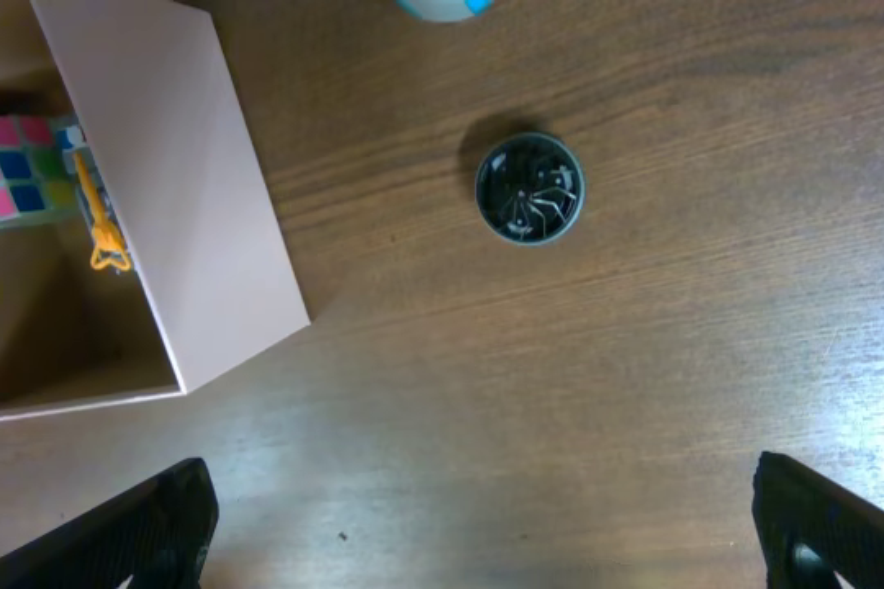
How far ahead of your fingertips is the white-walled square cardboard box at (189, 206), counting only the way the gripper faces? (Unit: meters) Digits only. 0.193
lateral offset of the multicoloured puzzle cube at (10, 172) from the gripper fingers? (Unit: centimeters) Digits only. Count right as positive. -27.0
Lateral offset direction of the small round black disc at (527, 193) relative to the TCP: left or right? right
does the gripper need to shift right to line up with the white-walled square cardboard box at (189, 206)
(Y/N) N.
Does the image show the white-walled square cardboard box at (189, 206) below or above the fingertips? Above.
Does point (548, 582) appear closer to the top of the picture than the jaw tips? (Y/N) N.
